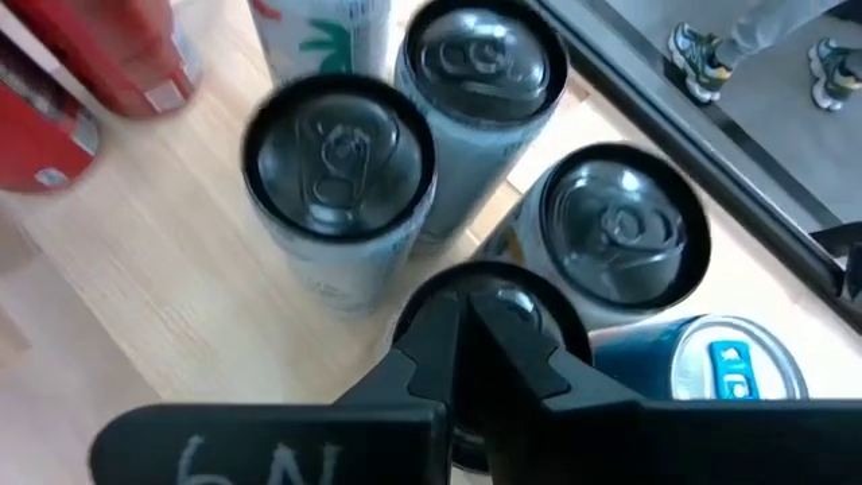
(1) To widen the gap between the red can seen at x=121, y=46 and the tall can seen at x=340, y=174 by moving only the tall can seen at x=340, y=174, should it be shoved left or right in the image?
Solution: right
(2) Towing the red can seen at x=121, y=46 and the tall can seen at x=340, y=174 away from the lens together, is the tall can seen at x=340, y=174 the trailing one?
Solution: yes
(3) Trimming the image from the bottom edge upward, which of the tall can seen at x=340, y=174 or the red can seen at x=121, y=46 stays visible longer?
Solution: the red can
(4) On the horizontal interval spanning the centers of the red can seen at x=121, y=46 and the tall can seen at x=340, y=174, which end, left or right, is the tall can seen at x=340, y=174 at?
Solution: right
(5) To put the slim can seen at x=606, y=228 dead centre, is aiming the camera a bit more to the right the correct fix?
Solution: yes
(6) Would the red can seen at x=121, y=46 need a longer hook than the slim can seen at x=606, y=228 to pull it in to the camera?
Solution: yes
